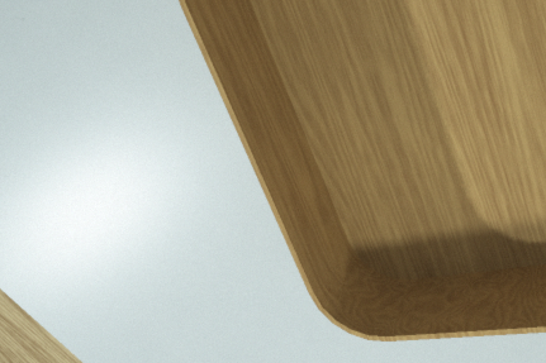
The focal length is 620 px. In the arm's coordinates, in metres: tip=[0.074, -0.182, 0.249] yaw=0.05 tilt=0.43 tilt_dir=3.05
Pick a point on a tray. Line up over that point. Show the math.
Tray: at (461, 103)
Where the gripper would land: (465, 84)
Offset right in the picture ≈ 0.000 m
Offset up in the picture ≈ -0.008 m
Picture right, in the arm's axes = (cos(yaw), sin(yaw)) = (cos(0.05), sin(0.05)) = (0.999, 0.050)
Picture up, in the arm's axes = (-sin(yaw), cos(yaw)) = (-0.050, 0.999)
Move = offset right × picture right + offset up × picture up = 0.000 × (0.999, 0.050) + (-0.008) × (-0.050, 0.999) = (0.000, -0.008) m
New position = tip + move = (0.074, -0.182) + (0.000, -0.008) = (0.074, -0.190) m
Distance to move = √(0.000² + (-0.008)²) = 0.008 m
Already lined up (within 0.02 m)? 0.008 < 0.02, so yes
